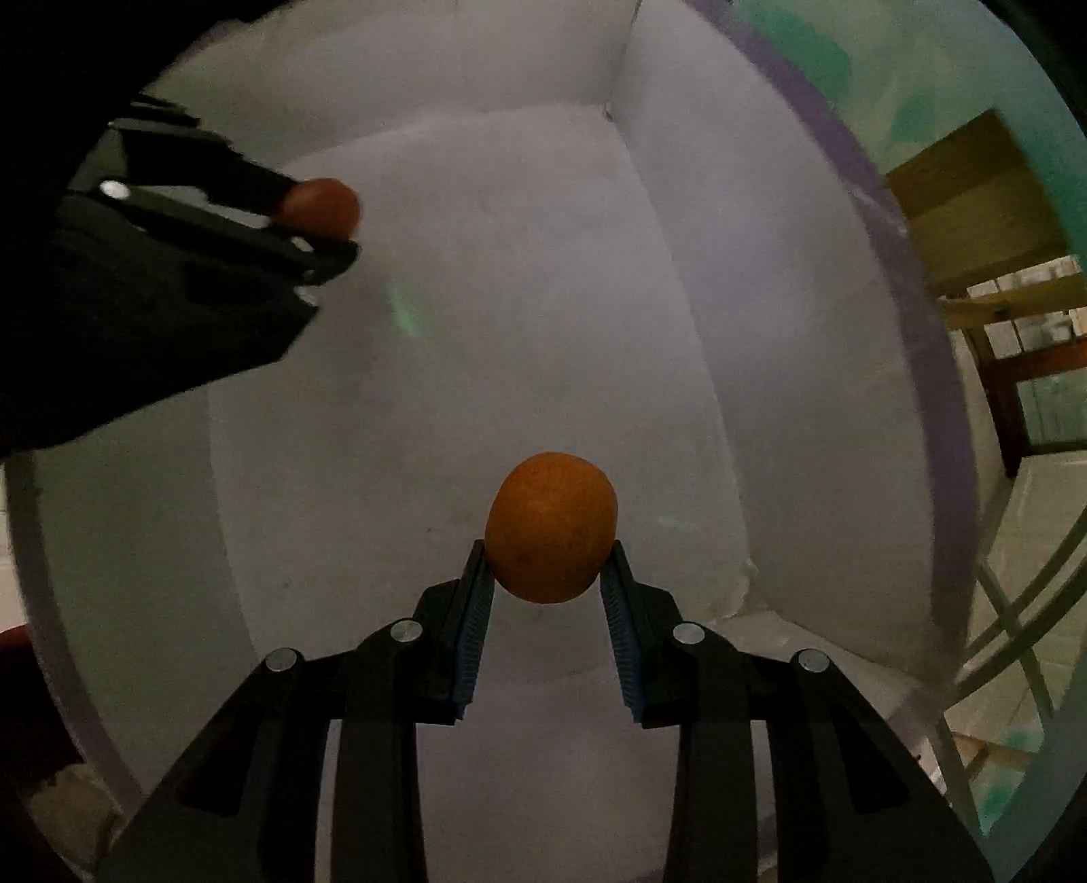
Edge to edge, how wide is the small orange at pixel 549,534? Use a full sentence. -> The physical width of the small orange at pixel 549,534 comes out to 0.033 m.
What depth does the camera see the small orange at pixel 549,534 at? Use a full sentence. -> The small orange at pixel 549,534 is at a depth of 0.102 m.
